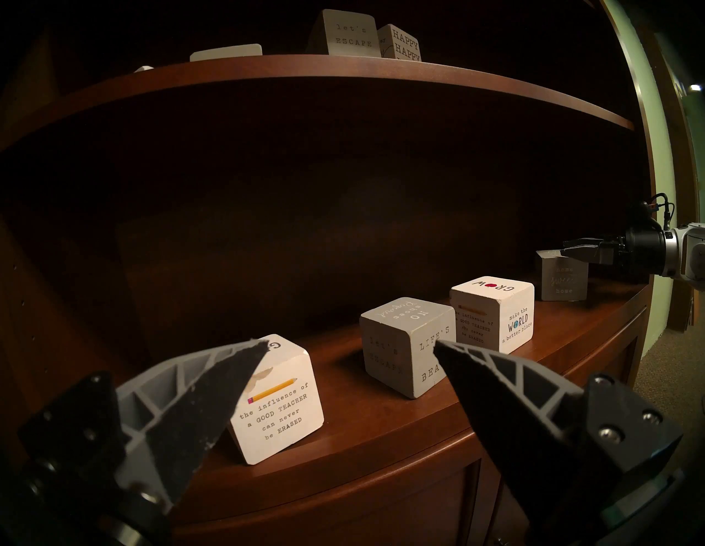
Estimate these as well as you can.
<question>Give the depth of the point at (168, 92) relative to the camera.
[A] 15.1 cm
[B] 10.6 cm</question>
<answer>[A]</answer>
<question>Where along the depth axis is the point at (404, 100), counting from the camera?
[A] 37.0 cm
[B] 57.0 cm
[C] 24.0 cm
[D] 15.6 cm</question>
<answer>[C]</answer>
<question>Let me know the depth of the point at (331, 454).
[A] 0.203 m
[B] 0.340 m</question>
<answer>[A]</answer>
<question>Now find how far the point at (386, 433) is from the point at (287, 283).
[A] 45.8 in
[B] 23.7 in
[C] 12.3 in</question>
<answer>[C]</answer>
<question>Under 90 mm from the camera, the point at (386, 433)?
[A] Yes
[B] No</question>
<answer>[B]</answer>
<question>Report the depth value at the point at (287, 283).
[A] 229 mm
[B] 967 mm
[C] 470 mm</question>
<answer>[C]</answer>
